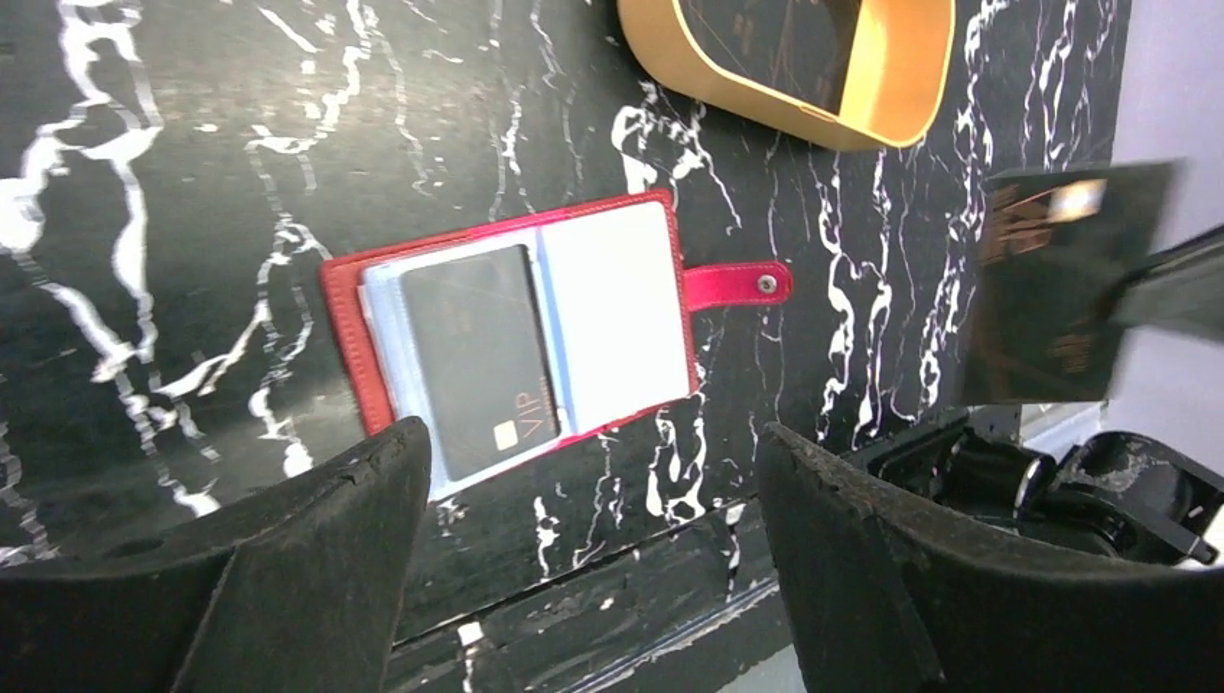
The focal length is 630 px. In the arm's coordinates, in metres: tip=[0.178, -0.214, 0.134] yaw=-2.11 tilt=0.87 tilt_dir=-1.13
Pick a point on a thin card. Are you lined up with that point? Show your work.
Thin card: at (469, 296)
Where the gripper would land if lowered vertically: (438, 355)
Gap right in the image: about 0.013 m
Gap up in the image: about 0.022 m
Image right, in the arm's axes = (cos(yaw), sin(yaw)) = (cos(-2.11), sin(-2.11)) = (-0.513, -0.858)
Image up, in the arm's axes = (-sin(yaw), cos(yaw)) = (0.858, -0.513)
Move = gap right * image right + gap up * image up = 0.013 * (-0.513, -0.858) + 0.022 * (0.858, -0.513) = (0.012, -0.022) m
Target = tip + move = (0.178, -0.214) + (0.012, -0.022) = (0.190, -0.236) m
Distance to move = sqrt(0.012^2 + (-0.022)^2) = 0.025 m
Lined up (within 0.02 m)? 0.025 >= 0.02, so no
